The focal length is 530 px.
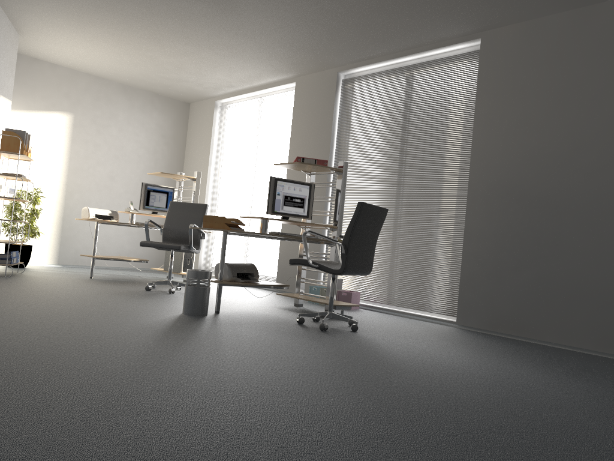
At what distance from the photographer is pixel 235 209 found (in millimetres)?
8286

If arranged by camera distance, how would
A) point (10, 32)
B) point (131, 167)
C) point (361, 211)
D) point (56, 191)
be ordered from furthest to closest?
point (131, 167) → point (56, 191) → point (10, 32) → point (361, 211)

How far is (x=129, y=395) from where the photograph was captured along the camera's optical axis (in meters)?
2.10

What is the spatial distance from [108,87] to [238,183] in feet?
8.43

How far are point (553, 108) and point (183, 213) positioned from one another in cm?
411

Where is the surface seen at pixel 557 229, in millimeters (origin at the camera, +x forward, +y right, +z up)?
(4674, 2206, 8)

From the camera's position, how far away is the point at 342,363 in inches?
121

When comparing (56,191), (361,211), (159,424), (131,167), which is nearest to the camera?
(159,424)

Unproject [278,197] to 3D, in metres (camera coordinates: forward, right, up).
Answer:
(5.27, -0.28, 0.32)

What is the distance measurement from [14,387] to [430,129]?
15.8 ft

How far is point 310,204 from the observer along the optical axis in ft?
18.0

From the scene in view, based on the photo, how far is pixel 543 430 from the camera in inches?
85.3

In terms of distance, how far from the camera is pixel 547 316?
15.3 ft

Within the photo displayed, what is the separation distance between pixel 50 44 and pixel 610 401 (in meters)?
7.37

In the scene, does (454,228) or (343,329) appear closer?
(343,329)

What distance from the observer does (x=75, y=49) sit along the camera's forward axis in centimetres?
715

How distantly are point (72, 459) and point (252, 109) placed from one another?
283 inches

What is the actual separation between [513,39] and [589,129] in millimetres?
1210

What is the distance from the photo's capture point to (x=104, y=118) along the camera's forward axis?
8.42 meters

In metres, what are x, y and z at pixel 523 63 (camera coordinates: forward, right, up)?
(5.05, 2.05, 1.59)

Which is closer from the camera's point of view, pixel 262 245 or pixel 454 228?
pixel 454 228

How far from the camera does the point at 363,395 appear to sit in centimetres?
243
